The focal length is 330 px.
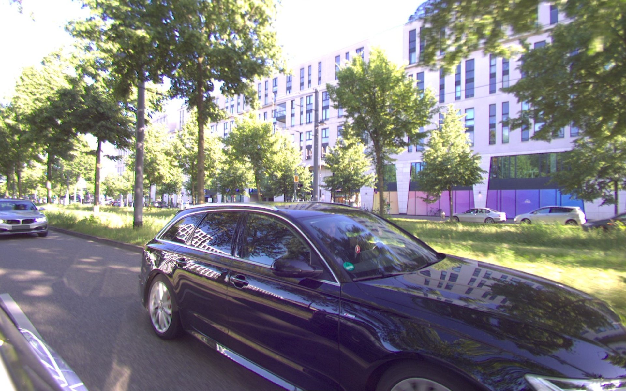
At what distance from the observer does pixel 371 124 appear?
18.3 meters

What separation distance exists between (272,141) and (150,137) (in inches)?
743

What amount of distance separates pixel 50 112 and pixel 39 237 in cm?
564

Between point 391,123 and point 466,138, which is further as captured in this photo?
point 466,138

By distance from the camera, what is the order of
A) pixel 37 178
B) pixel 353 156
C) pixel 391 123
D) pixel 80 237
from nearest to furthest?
pixel 80 237, pixel 391 123, pixel 353 156, pixel 37 178

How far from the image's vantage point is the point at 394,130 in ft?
58.9

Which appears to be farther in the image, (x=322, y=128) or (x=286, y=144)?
(x=322, y=128)

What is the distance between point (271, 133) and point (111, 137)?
11984 mm

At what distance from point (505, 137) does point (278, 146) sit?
26447mm

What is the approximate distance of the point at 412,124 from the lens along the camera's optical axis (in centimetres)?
1923

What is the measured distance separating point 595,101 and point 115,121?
68.8ft

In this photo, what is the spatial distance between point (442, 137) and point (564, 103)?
47.2 ft

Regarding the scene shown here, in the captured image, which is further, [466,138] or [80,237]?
[466,138]

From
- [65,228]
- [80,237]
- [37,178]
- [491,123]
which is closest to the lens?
[80,237]

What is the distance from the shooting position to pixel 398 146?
1898cm

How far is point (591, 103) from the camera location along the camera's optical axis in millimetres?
13876

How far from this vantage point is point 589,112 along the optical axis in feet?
44.0

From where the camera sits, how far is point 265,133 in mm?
24338

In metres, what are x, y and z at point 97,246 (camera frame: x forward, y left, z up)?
(10.08, 6.52, -1.56)

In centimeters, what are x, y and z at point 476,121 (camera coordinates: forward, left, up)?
(3797, -1962, 832)

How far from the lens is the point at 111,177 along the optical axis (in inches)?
3071

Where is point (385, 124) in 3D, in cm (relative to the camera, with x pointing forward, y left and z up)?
(1754, -415, 368)

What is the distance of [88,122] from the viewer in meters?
15.0
